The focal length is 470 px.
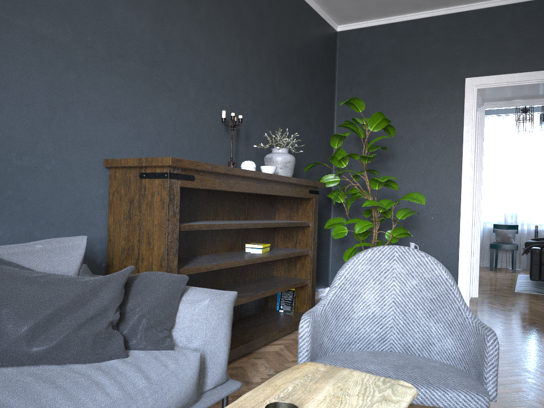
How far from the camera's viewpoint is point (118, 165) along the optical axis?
2.38 m

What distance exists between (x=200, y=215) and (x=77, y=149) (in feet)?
3.27

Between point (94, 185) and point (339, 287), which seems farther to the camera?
point (94, 185)

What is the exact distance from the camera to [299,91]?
4.49 meters

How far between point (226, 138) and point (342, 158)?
1.06m

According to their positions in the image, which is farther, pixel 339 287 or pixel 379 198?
pixel 379 198

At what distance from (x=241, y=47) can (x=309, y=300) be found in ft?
6.76

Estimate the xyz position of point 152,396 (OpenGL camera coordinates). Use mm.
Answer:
(-374, -579, -1477)

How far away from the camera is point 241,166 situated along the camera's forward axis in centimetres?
329

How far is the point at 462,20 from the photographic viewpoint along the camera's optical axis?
183 inches

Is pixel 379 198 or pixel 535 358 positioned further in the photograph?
pixel 379 198

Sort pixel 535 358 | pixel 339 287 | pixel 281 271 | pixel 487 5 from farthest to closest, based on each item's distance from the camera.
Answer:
pixel 487 5, pixel 281 271, pixel 535 358, pixel 339 287

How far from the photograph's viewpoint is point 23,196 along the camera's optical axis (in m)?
2.08

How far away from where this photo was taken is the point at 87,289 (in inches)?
61.8

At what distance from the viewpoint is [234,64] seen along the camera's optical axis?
3496mm

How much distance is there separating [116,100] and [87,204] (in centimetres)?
59

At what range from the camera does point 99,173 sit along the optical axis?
244cm

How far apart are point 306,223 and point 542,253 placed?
3.83m

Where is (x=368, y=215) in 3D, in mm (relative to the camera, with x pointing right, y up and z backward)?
(870, -40, -4227)

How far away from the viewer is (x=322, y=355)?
5.69 ft

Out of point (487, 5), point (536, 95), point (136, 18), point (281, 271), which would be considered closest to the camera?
point (136, 18)

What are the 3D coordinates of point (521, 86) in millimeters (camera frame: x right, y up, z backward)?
(2459, 1234, -4644)

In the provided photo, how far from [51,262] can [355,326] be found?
120 cm
